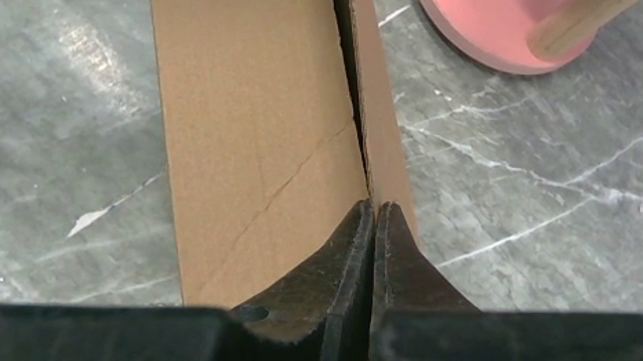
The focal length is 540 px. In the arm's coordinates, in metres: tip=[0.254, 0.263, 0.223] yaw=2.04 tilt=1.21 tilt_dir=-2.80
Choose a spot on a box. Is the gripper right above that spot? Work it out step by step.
Box: at (282, 134)
Where the gripper would land: (279, 275)
Error right in the image ≈ -0.024 m
Error up in the image ≈ 0.031 m
Image right, in the arm's axes = (cos(yaw), sin(yaw)) = (cos(2.04), sin(2.04)) = (-0.452, 0.892)
Image up, in the arm's axes = (-sin(yaw), cos(yaw)) = (-0.892, -0.452)
Move = error right · image right + error up · image up = -0.024 · (-0.452, 0.892) + 0.031 · (-0.892, -0.452) = (-0.017, -0.035) m
New position = tip + move = (0.254, 0.263) + (-0.017, -0.035) = (0.237, 0.228) m
Length of the move = √((-0.017)² + (-0.035)²) = 0.039 m
Lined up (within 0.02 m)? 0.039 ≥ 0.02, so no
